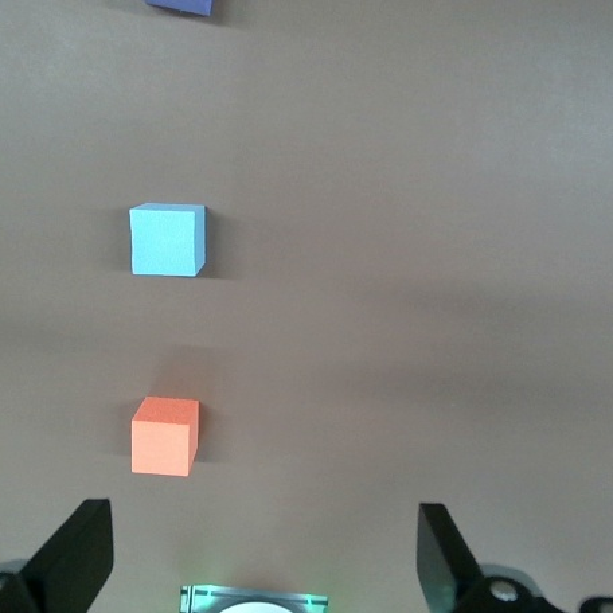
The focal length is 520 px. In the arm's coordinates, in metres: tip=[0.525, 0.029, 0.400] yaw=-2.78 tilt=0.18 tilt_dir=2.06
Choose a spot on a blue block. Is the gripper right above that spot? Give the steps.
Blue block: at (168, 231)
Where the gripper would land: (281, 269)
Gap right in the image ≈ -0.101 m
Gap up in the image ≈ 0.048 m
Image right, in the arm's axes = (cos(yaw), sin(yaw)) = (cos(-2.78), sin(-2.78)) = (-0.935, -0.354)
Image up, in the arm's axes = (-sin(yaw), cos(yaw)) = (0.354, -0.935)
Move = gap right × image right + gap up × image up = -0.101 × (-0.935, -0.354) + 0.048 × (0.354, -0.935) = (0.111, -0.009) m
Goal = tip + move = (0.525, 0.029) + (0.111, -0.009) = (0.636, 0.020) m
Distance to move = √(0.111² + (-0.009)²) = 0.111 m
Lined up (within 0.02 m)? 0.111 ≥ 0.02, so no
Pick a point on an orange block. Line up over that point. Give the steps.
Orange block: at (164, 424)
Where the gripper would land: (281, 269)
Gap right in the image ≈ -0.123 m
Gap up in the image ≈ -0.150 m
Image right, in the arm's axes = (cos(yaw), sin(yaw)) = (cos(-2.78), sin(-2.78)) = (-0.935, -0.354)
Image up, in the arm's axes = (-sin(yaw), cos(yaw)) = (0.354, -0.935)
Move = gap right × image right + gap up × image up = -0.123 × (-0.935, -0.354) + (-0.150) × (0.354, -0.935) = (0.062, 0.184) m
Goal = tip + move = (0.525, 0.029) + (0.062, 0.184) = (0.587, 0.213) m
Distance to move = √(0.062² + 0.184²) = 0.194 m
Lined up before moving (within 0.02 m)? 0.194 ≥ 0.02, so no
